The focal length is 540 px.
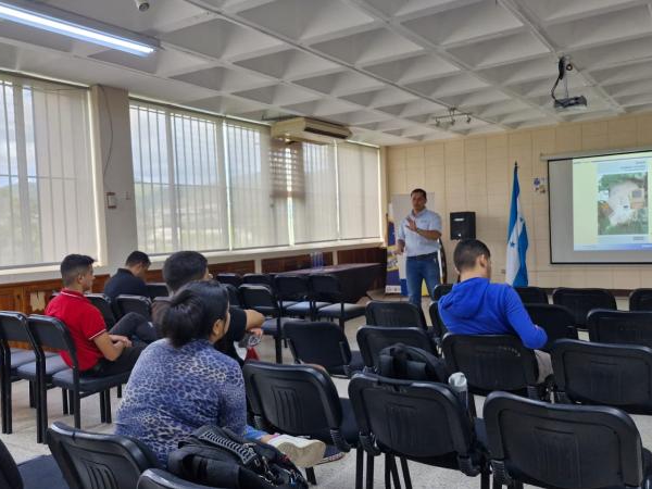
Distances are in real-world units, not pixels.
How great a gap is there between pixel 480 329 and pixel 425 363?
2.39ft

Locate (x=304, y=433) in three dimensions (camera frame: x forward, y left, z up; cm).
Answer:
(224, 9, -79)

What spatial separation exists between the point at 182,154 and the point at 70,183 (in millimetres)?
1592

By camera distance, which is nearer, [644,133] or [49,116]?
[49,116]

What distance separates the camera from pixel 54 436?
4.98ft

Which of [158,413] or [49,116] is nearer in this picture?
[158,413]

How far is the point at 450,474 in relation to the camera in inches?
107

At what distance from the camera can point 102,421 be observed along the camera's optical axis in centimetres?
379

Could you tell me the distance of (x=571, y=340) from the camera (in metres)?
2.31

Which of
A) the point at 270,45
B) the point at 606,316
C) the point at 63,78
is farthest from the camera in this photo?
the point at 63,78

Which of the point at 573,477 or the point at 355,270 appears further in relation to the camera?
the point at 355,270

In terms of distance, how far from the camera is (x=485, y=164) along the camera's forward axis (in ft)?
32.1

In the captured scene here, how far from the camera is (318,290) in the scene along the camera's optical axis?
5857mm

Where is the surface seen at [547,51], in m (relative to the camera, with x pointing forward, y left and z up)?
(5.17, -2.18, 1.90)

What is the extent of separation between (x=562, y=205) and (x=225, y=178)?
18.4ft

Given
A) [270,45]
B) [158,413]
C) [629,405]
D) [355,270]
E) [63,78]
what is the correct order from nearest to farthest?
[158,413], [629,405], [270,45], [63,78], [355,270]

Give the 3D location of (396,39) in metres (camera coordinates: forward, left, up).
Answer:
(5.04, -0.67, 1.94)

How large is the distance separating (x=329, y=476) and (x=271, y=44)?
3.73 metres

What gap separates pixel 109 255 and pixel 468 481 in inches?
191

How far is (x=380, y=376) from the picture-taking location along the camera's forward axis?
2.00m

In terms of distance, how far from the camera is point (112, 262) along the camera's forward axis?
6201 millimetres

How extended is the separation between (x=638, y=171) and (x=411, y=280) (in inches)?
189

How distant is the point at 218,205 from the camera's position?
771cm
